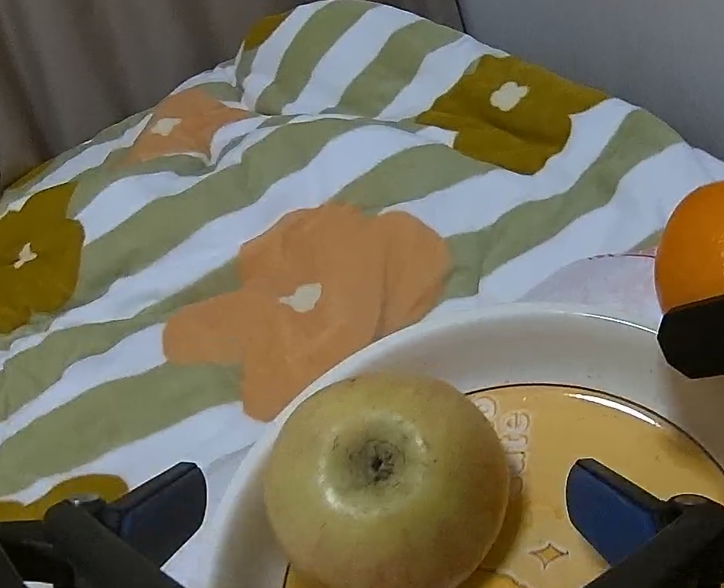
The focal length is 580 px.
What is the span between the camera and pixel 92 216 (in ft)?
2.261

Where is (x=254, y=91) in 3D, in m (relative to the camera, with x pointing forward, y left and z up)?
(0.947, 0.185, 0.351)

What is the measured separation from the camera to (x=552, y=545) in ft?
0.559

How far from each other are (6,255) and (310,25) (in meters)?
0.595

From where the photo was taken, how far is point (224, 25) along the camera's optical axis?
109.1 cm

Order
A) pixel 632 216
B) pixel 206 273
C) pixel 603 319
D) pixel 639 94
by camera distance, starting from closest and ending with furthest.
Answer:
pixel 603 319 → pixel 632 216 → pixel 206 273 → pixel 639 94

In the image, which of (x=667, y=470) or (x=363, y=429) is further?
(x=667, y=470)

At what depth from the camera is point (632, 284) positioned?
247mm

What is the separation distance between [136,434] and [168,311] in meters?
0.154

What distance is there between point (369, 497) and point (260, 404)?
354mm

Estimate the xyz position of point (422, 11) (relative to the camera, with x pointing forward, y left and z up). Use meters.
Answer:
(1.201, -0.130, 0.644)

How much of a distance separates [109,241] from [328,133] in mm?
297

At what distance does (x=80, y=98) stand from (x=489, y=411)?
111.9 centimetres

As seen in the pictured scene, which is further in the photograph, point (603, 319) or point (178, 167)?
point (178, 167)

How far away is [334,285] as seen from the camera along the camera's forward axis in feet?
1.809

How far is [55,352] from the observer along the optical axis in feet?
1.969

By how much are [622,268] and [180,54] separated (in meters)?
1.078

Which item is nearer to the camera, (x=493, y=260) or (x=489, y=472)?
(x=489, y=472)

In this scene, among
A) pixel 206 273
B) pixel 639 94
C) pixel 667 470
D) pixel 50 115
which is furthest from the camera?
pixel 50 115

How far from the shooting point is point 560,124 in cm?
61.0

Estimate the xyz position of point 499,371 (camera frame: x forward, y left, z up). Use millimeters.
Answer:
(214, -52, -29)

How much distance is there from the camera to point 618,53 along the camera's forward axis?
854mm

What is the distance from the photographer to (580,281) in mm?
272
